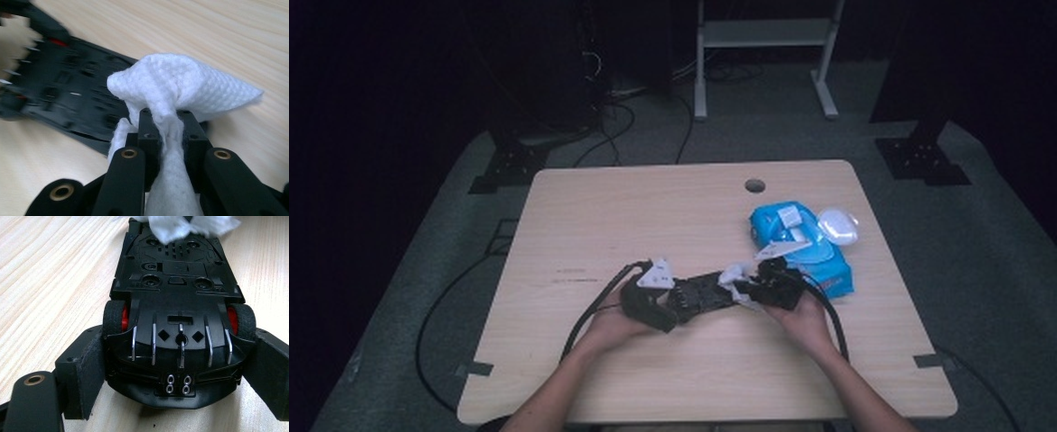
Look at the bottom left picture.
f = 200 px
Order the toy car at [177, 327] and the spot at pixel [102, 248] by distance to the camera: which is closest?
The toy car at [177, 327].

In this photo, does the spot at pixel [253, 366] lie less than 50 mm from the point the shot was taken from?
Nope.

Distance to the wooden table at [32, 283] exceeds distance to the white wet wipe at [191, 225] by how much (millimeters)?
44 mm.

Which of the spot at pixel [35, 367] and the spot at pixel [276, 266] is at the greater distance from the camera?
The spot at pixel [276, 266].

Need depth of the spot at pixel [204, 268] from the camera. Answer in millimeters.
96 mm.

